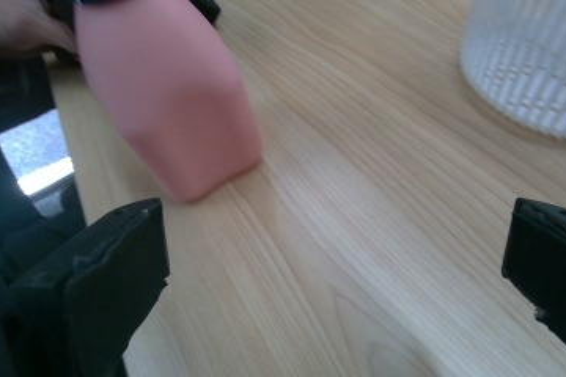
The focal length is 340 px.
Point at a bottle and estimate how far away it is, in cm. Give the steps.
Pixel: (167, 101)
Opposite edges: (114, 118), (225, 47)
Span in pixels = sqrt((225 - 114)^2 + (118 - 47)^2) = 132 px
Physical span: about 6.0 cm
Distance from the camera = focal length * physical span / span in pixels = 340 * 6.0 / 132 = 15.5 cm
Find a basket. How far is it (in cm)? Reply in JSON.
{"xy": [558, 66], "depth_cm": 17.0}
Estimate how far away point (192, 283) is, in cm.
17.8
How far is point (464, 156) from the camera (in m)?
0.201
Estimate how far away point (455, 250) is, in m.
0.169
